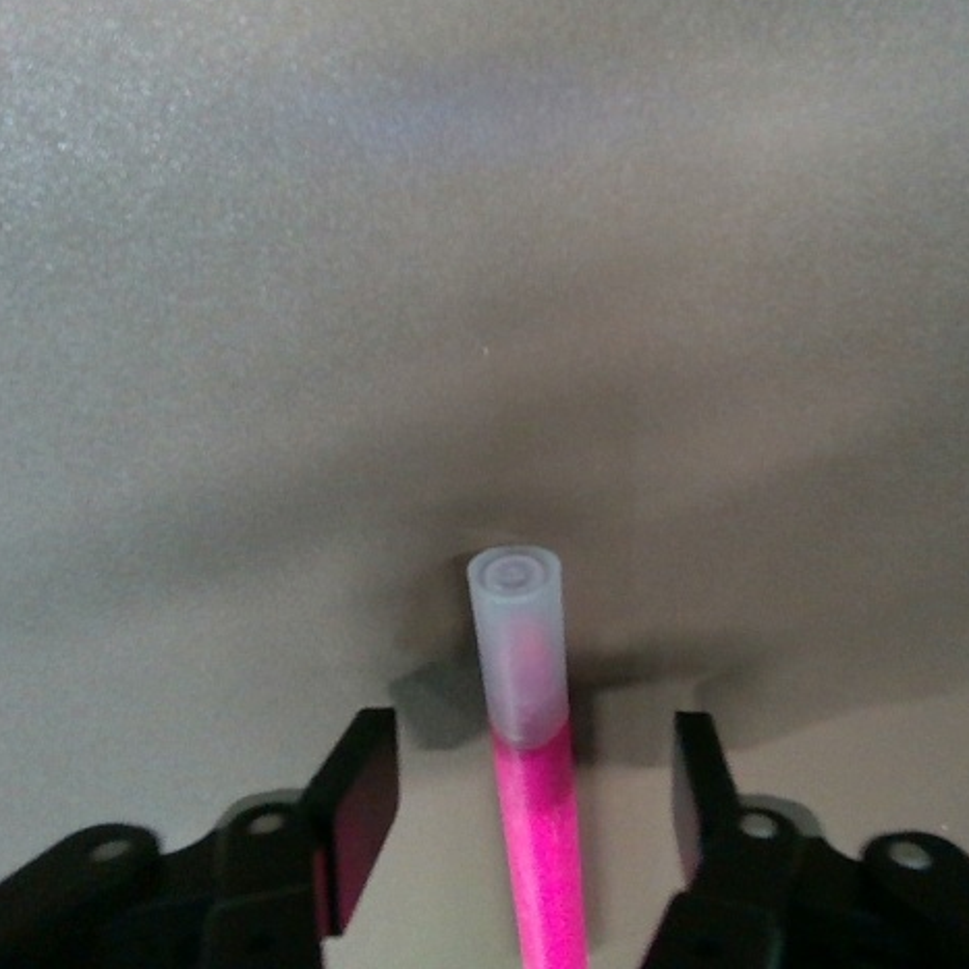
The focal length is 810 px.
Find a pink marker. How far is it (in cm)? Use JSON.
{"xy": [515, 579], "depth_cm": 13.7}
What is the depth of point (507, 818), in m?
0.167
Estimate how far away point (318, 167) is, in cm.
10.5
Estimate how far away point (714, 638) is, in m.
0.146
